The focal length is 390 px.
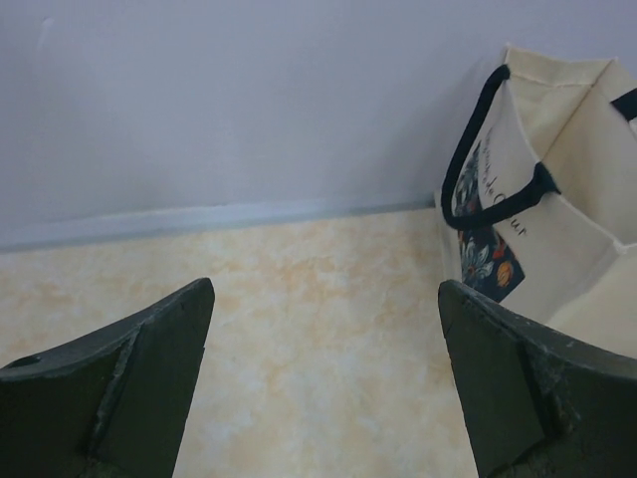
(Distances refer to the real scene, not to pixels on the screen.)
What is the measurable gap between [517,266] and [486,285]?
5.9cm

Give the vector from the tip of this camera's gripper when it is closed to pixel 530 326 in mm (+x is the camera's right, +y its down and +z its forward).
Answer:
(54, 4, -46)

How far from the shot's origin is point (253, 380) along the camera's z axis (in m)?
0.416

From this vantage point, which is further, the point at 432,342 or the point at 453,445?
the point at 432,342

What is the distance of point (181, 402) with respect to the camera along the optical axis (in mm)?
119

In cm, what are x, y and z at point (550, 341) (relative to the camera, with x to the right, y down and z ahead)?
(5.4, 2.4, 9.1)

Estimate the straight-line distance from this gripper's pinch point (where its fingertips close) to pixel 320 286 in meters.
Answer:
0.359

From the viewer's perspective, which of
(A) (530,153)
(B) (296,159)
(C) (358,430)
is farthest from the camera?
(B) (296,159)

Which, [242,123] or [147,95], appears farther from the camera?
[242,123]

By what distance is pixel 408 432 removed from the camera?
404mm

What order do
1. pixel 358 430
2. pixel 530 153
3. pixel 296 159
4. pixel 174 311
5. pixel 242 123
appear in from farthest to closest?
pixel 296 159, pixel 242 123, pixel 358 430, pixel 530 153, pixel 174 311

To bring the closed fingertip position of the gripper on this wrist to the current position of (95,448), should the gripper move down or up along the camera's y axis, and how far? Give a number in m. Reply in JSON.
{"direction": "down", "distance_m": 0.022}

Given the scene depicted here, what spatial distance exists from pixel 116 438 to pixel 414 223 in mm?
555

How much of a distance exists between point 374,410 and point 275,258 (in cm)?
22.6

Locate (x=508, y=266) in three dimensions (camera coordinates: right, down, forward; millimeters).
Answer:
(186, 27, 391)

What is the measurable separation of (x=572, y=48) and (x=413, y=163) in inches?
9.95

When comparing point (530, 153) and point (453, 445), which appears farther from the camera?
point (453, 445)

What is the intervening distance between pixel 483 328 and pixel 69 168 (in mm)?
501

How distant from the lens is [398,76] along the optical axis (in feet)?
1.564

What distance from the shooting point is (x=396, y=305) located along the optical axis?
50.2 cm

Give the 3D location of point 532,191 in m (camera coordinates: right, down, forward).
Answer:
(0.167, -0.038, 0.308)

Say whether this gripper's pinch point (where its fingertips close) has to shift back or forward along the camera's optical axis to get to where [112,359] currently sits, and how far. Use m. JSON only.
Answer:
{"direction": "back", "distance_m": 0.069}

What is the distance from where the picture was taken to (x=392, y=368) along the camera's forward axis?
0.447m

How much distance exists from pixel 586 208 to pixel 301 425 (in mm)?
407

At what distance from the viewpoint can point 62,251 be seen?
0.486 metres

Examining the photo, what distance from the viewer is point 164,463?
0.108 m

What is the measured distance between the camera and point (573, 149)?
0.498 meters
